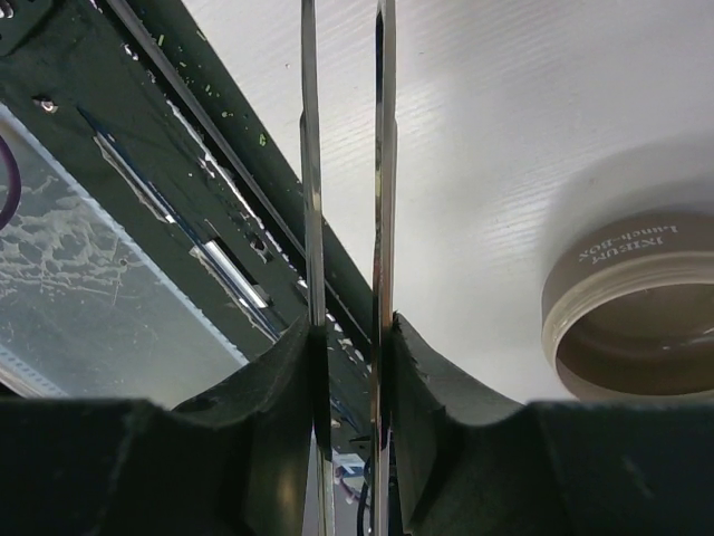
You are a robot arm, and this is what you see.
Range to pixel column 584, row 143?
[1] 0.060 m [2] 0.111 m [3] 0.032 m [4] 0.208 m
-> 4
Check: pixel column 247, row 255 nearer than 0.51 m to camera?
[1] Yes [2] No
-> 1
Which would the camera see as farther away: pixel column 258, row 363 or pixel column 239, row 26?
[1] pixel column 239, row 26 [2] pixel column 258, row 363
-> 1
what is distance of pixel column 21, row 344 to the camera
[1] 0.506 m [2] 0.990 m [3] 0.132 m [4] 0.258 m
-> 1
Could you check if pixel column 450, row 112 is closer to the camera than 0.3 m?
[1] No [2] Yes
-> 2
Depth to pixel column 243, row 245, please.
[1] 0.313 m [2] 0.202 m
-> 1
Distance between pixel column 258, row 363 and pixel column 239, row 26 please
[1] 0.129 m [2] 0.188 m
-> 2
